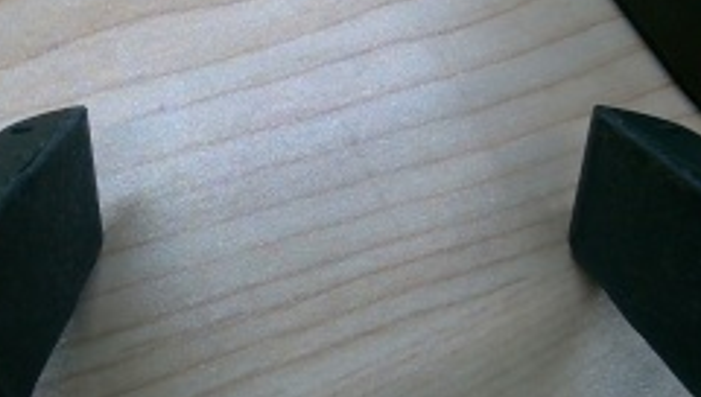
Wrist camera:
**Question:** What's the distance from my viewpoint to pixel column 460, row 194, in mm?
**Answer:** 108 millimeters

**Question:** Of the two, pixel column 51, row 156 and pixel column 375, row 173, which is closest to the camera?
**Answer:** pixel column 51, row 156

**Question:** What distance separates pixel column 33, row 179 from the camera, in mm?
**Answer:** 69 millimeters

**Question:** Compare the depth of pixel column 346, row 27 and pixel column 109, row 270; which is closer to the camera?
**Answer:** pixel column 109, row 270

**Question:** What is the true 3D distance from pixel column 375, row 173 to pixel column 460, row 194, in mm?
**Answer:** 14 millimeters

